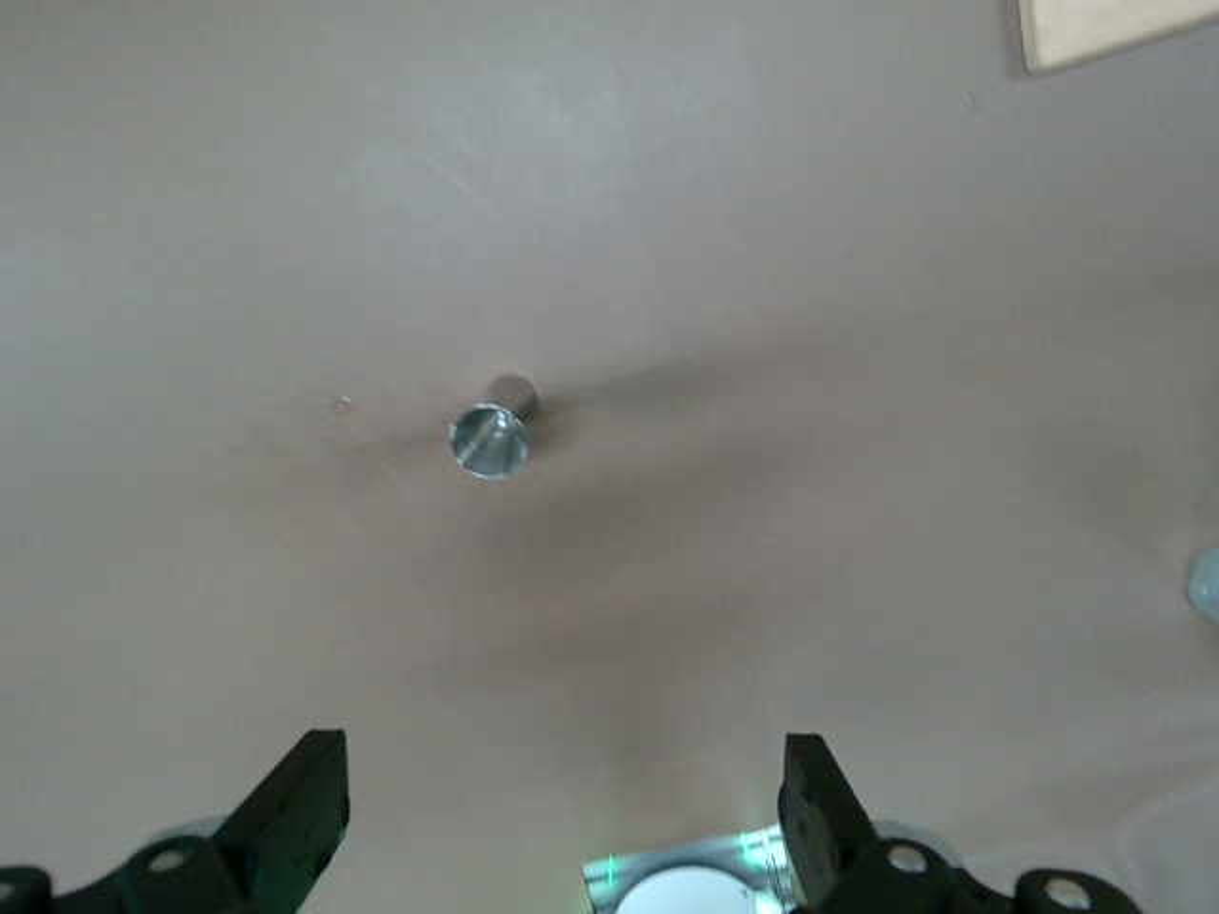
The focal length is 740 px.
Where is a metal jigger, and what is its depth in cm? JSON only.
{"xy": [488, 438], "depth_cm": 46.4}
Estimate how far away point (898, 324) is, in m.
0.562
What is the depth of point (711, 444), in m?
0.586
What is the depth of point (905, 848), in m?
0.107
